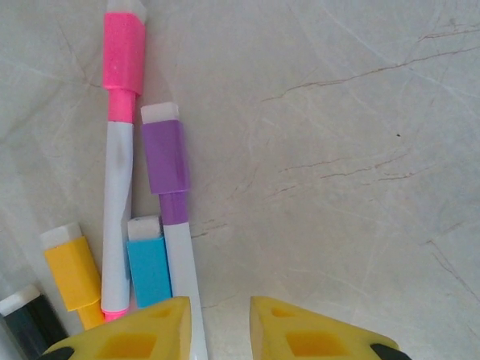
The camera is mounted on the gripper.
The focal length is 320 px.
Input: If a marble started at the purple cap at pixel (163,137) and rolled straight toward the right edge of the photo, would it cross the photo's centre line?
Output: Yes
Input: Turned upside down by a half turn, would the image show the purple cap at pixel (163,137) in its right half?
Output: Yes
